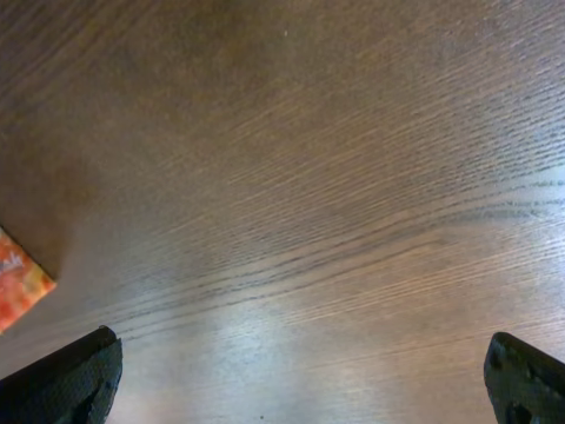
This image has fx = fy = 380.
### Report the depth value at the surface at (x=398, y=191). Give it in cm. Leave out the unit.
19.2

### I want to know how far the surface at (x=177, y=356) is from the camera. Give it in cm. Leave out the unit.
31.4

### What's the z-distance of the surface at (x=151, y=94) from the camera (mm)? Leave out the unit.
199

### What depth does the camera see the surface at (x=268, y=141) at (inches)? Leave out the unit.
7.7

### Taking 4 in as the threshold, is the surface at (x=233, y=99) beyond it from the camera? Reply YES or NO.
YES

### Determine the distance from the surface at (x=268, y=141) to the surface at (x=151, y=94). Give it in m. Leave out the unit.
0.065

